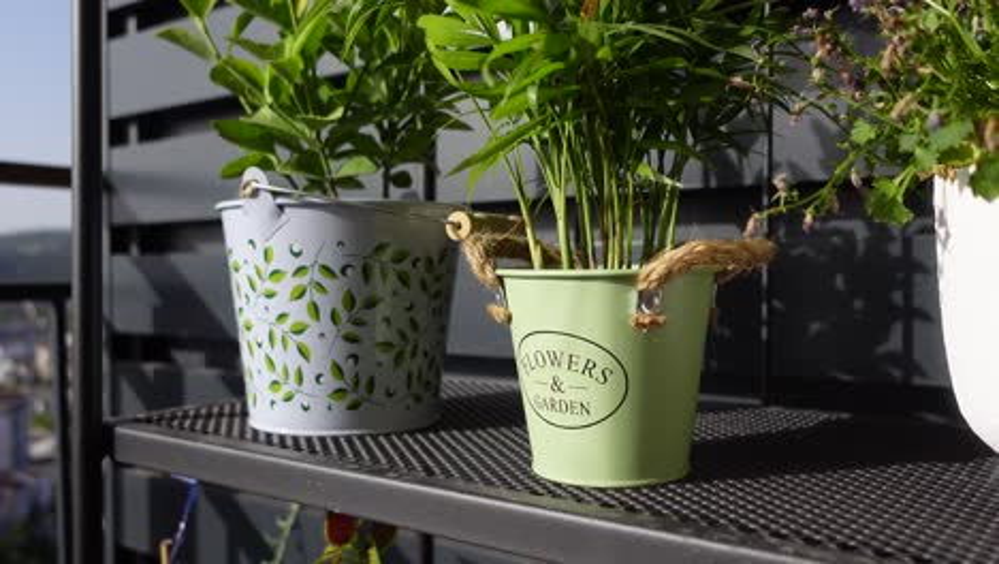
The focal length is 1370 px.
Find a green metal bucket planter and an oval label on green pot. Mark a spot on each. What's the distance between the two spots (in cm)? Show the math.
Green metal bucket planter: at (607, 374), depth: about 72.1 cm
Oval label on green pot: at (571, 379), depth: about 73.0 cm
Offset in the image plane: about 1.9 cm
Depth offset = 73.0 - 72.1 = 0.9 cm
Straight-line distance = sqrt(offset in the image plane^2 + depth offset^2) = sqrt(1.9^2 + 0.9^2) = 2.1 cm
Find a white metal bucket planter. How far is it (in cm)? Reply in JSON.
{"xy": [340, 312], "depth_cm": 88.1}
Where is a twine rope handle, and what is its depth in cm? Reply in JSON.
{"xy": [694, 259], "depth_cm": 71.0}
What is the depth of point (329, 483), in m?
0.769
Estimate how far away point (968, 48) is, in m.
0.676
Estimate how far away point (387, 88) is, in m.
0.918
